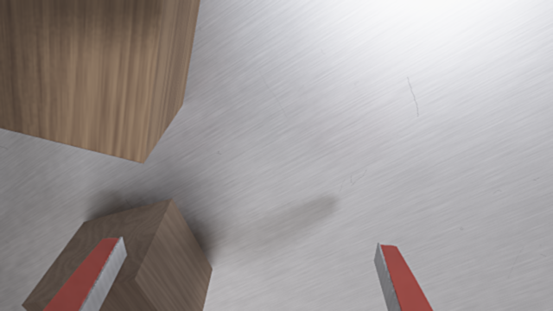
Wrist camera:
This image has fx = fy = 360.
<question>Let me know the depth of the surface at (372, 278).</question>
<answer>approximately 19.2 cm</answer>
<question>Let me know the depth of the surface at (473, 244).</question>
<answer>approximately 17.9 cm</answer>
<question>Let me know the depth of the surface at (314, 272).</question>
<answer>approximately 19.1 cm</answer>
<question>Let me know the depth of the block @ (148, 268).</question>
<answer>approximately 13.7 cm</answer>
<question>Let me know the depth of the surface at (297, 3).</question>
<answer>approximately 12.6 cm</answer>
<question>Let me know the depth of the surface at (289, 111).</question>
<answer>approximately 14.6 cm</answer>
